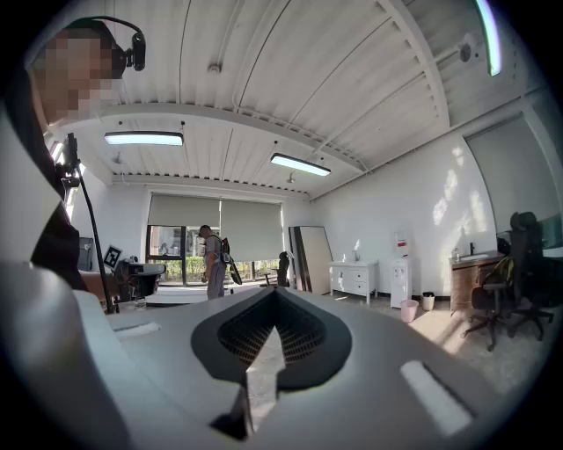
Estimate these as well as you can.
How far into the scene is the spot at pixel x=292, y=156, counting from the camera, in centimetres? approx. 238cm
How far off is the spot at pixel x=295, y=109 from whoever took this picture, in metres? approx. 1.40m
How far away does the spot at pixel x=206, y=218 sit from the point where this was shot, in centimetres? approx. 305cm
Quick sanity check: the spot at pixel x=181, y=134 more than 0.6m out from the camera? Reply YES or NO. YES
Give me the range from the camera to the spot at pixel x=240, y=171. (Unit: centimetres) approx. 279cm
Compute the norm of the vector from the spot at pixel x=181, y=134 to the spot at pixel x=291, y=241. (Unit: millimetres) approx. 3281mm
